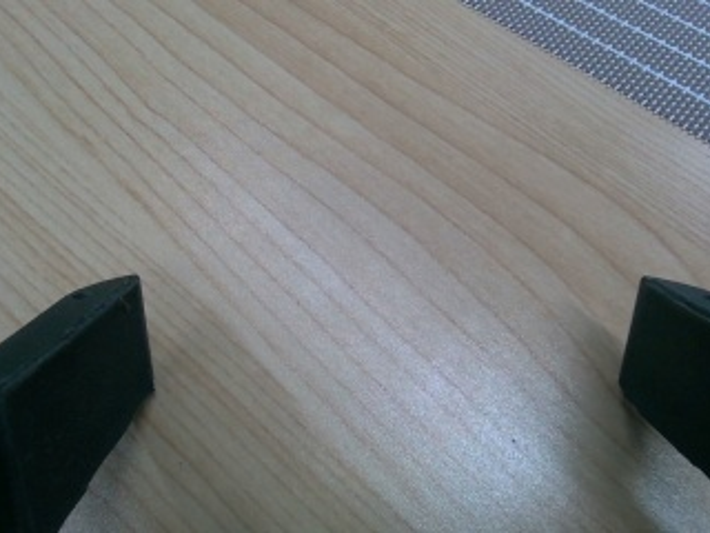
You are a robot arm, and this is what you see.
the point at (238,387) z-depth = 9.5 centimetres
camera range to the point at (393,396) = 9.5 centimetres
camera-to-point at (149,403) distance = 9.3 centimetres
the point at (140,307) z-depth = 8.0 centimetres
